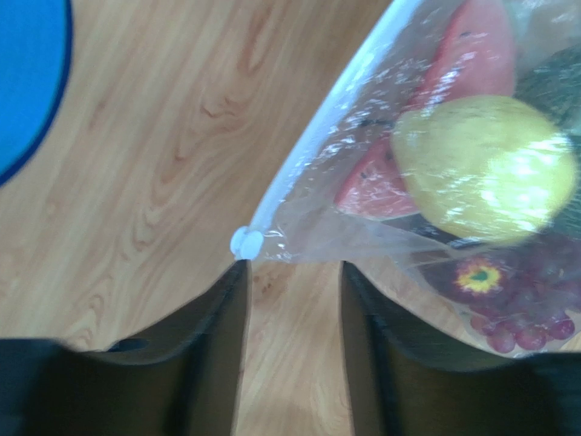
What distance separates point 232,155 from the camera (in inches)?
11.76

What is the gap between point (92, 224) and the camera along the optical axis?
0.303 metres

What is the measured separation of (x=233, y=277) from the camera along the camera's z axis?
0.408ft

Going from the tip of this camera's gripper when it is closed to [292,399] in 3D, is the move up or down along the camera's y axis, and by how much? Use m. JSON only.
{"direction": "down", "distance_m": 0.129}

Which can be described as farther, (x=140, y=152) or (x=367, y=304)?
(x=140, y=152)

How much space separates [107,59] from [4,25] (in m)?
0.063

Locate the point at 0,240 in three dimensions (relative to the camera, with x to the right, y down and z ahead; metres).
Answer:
(-0.224, 0.017, 0.303)

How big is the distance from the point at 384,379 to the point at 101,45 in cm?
30.9

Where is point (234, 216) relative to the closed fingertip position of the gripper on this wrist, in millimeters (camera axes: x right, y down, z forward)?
(-45, -21, 155)

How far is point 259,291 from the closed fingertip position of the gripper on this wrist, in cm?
16.9

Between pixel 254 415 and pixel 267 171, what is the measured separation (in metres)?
0.200

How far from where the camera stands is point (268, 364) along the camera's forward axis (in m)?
0.318

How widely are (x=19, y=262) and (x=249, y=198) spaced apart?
0.608 feet

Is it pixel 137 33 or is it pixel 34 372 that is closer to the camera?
pixel 34 372

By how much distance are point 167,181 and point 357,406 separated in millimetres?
238

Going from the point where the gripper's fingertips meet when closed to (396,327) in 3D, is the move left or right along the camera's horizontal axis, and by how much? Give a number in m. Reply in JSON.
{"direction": "right", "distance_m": 0.021}

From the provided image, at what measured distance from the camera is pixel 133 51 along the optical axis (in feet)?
0.948

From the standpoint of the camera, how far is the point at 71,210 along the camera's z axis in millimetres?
301

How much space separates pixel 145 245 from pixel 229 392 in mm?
228

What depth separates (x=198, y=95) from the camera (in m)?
0.293

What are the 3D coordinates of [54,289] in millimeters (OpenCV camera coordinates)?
(-185, 56, 308)

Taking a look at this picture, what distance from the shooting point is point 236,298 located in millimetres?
110

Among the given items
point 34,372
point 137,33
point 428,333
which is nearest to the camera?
point 34,372

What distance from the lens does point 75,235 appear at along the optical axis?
0.304 metres

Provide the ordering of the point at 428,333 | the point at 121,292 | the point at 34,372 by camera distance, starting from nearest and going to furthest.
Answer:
the point at 34,372
the point at 428,333
the point at 121,292

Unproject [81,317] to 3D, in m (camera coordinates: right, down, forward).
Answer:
(-0.166, 0.078, 0.311)

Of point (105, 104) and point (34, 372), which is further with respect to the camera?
point (105, 104)
